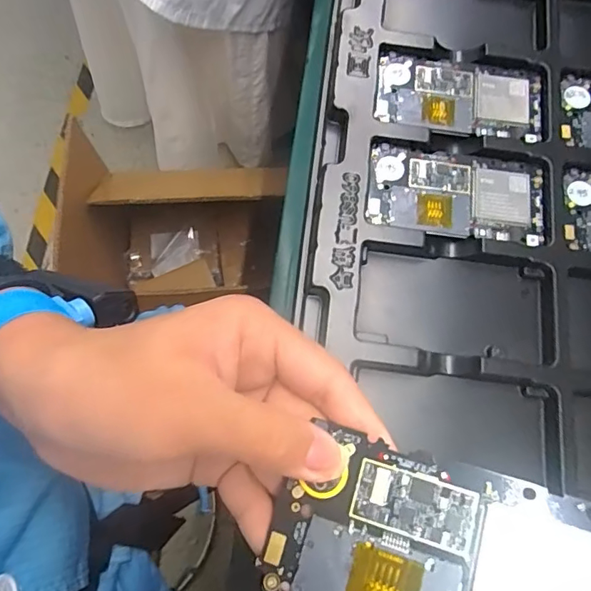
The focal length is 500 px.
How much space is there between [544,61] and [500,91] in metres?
0.046

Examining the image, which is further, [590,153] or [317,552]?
[590,153]

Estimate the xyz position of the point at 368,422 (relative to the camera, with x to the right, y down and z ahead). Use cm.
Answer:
(3.0, 5.2, 20.5)

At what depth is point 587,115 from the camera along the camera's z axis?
1.261ft

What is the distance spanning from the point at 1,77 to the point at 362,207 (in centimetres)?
125.2

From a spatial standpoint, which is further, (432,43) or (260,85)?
(260,85)

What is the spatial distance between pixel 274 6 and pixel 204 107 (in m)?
0.213

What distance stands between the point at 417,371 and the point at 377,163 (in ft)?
0.496

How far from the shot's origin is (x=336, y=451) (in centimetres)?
19.6

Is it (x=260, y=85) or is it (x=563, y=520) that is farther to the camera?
(x=260, y=85)

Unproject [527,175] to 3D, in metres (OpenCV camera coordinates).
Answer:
(0.171, -0.089, 0.368)

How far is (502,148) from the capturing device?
377 mm

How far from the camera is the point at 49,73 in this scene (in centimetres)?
122.7

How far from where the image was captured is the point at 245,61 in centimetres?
81.5

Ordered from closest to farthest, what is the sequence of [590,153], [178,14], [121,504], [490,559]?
[490,559] < [590,153] < [121,504] < [178,14]

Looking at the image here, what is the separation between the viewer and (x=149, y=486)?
0.735ft

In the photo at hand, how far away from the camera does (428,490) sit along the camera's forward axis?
193 millimetres

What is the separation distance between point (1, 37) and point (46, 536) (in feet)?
4.312

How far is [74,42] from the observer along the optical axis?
1.192 m

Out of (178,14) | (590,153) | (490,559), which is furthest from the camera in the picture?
(178,14)

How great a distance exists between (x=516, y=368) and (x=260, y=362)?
0.635 feet

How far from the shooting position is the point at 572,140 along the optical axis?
0.378 metres

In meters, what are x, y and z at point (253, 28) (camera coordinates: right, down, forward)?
(-0.064, -0.401, 0.753)
